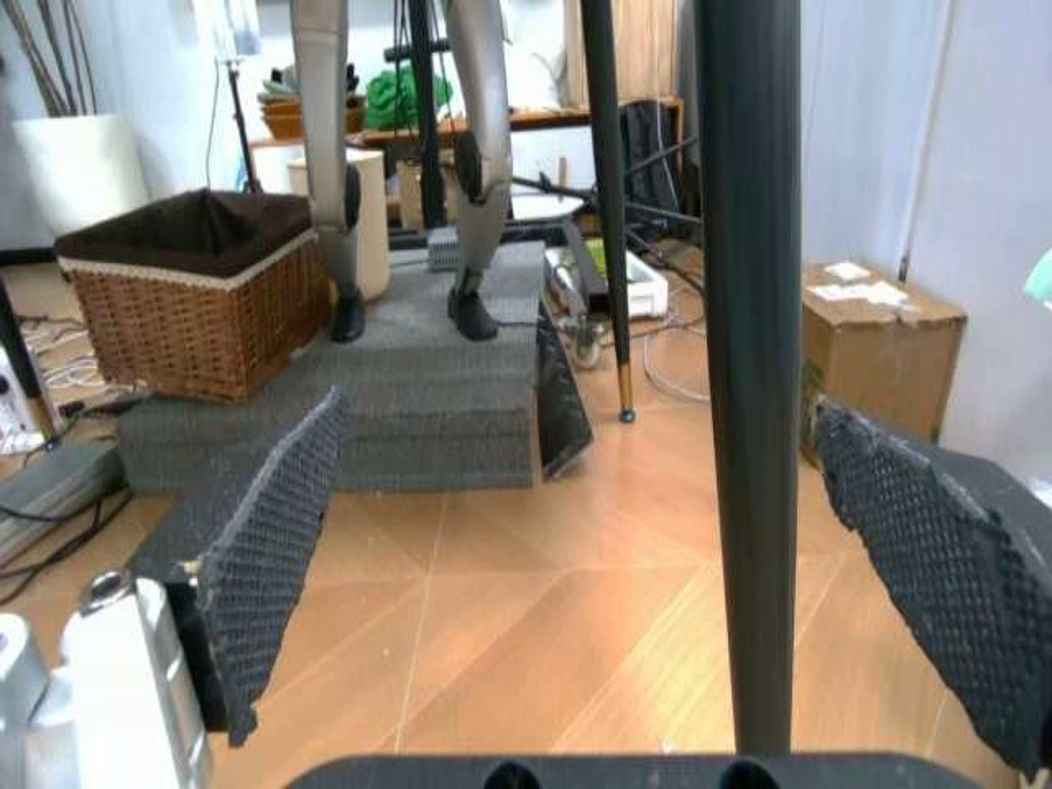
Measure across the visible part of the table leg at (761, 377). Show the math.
Physical span ≈ 4.4 cm
Edge pixels: (710, 378), (799, 377)
Apparent span = sqrt((799 - 710)^2 + (378 - 377)^2) = 89 px
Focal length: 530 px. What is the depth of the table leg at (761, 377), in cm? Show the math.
Distance from the camera = focal length * physical span / apparent span = 530 * 4.4 / 89 = 26.2 cm
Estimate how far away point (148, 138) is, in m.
2.447
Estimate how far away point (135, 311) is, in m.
0.920
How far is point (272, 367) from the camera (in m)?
1.039
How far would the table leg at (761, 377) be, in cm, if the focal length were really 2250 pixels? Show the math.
Distance from the camera = focal length * physical span / apparent span = 2250 * 4.4 / 89 = 111.2 cm
